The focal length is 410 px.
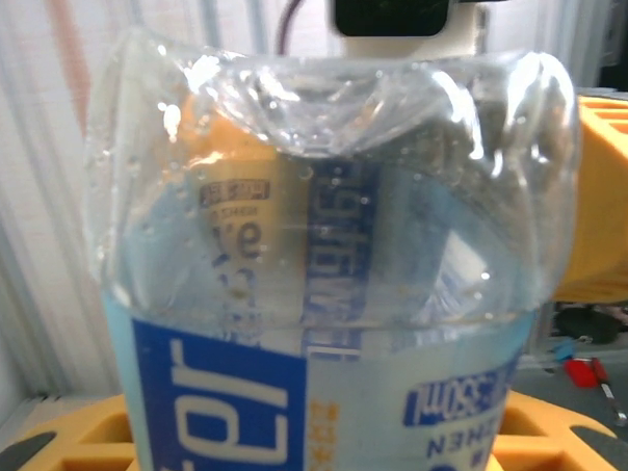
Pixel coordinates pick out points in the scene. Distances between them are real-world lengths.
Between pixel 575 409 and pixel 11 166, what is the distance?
1041 mm

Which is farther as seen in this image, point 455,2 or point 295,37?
point 295,37

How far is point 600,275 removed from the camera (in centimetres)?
8.4

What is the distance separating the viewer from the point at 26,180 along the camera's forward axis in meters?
0.687

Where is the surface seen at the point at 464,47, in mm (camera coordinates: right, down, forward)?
(55, -68, 148)

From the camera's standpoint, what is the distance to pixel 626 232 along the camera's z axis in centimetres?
7.1

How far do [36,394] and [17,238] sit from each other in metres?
0.358

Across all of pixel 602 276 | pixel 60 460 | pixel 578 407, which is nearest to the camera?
pixel 60 460

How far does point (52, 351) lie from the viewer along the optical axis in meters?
0.830

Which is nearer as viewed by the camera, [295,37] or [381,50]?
[381,50]

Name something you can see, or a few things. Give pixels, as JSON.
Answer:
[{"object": "bottle", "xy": [328, 301]}]

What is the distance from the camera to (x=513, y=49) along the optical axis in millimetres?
622

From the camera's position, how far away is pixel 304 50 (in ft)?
1.992

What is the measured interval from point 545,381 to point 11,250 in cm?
101.8

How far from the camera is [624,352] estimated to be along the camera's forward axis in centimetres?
79.4

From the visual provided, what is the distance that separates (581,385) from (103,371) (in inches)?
36.81

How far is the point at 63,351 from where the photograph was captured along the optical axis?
0.831 metres

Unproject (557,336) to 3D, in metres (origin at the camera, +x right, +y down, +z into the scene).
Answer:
(0.498, 0.206, 0.835)
